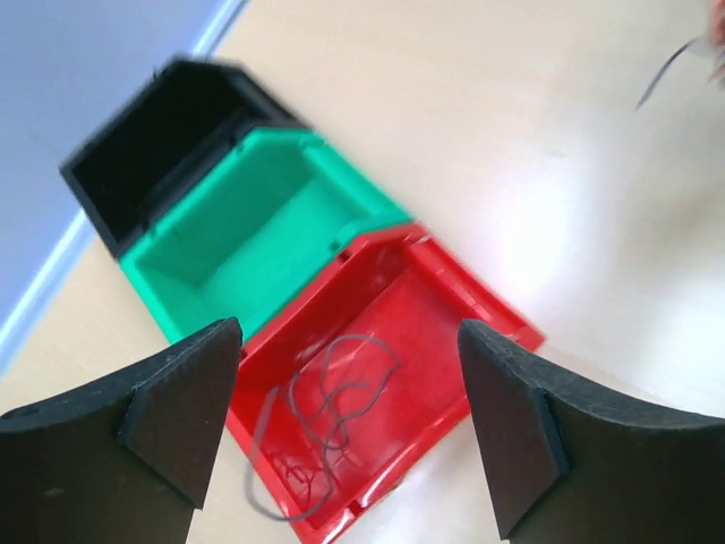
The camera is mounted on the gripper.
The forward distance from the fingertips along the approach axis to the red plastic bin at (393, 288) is 4.9 inches.
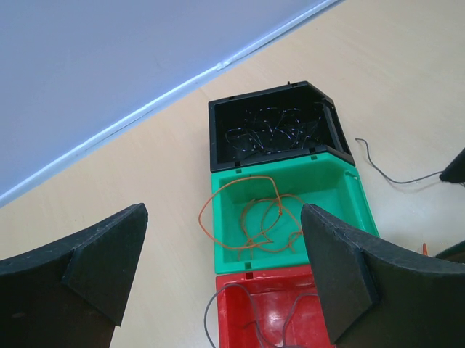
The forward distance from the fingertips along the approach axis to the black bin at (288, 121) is 9.9 inches.
